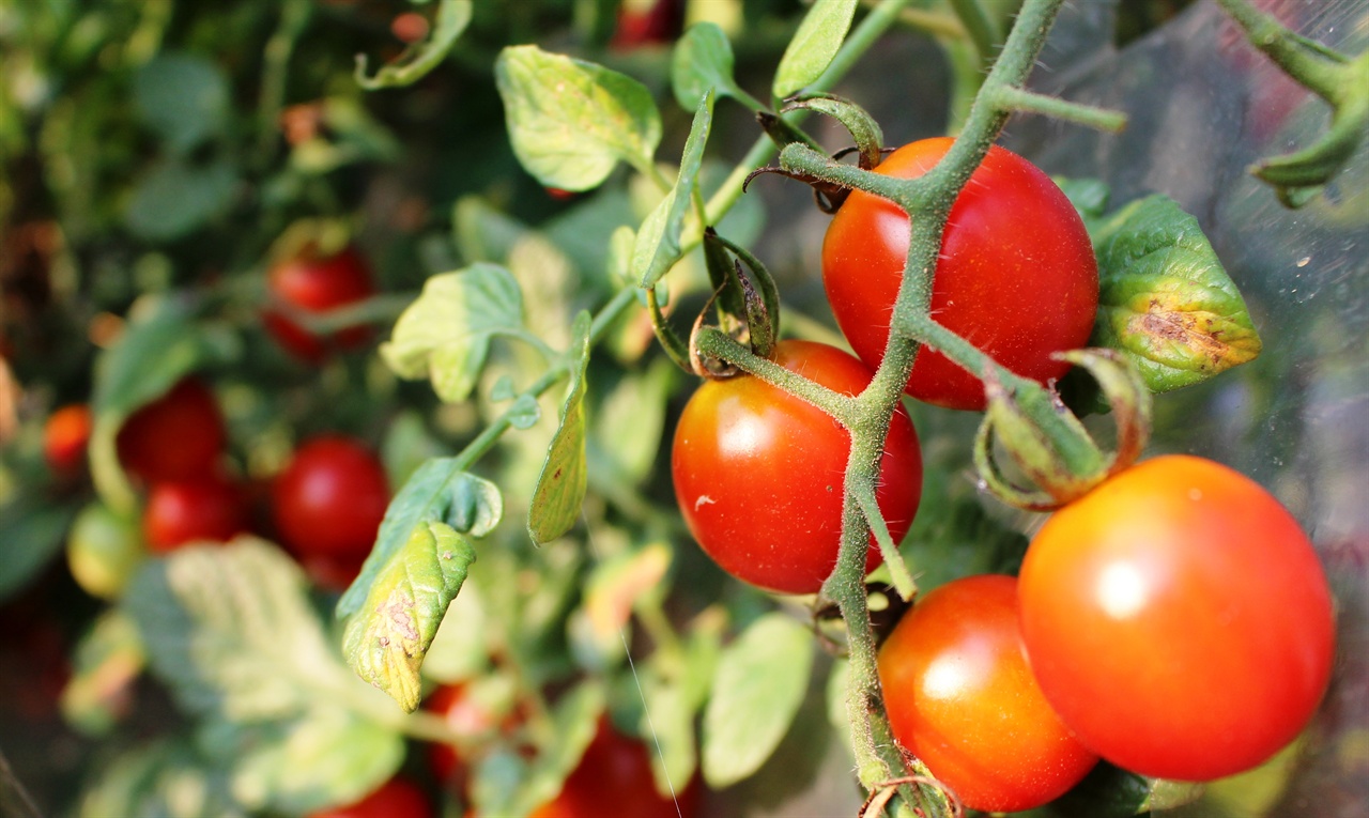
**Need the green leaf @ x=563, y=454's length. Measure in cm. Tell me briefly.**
About 2.9 cm, I think.

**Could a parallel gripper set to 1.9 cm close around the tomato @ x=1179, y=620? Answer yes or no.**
No

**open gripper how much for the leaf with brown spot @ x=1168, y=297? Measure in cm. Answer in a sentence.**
My estimate is 2.2 cm.

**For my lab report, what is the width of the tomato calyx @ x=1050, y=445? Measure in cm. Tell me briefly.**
Looks like 1.9 cm.

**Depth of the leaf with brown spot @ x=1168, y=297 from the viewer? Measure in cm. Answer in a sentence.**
The leaf with brown spot @ x=1168, y=297 sits about 15.4 cm away.

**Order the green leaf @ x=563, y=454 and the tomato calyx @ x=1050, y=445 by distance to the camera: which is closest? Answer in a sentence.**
I'd say the tomato calyx.

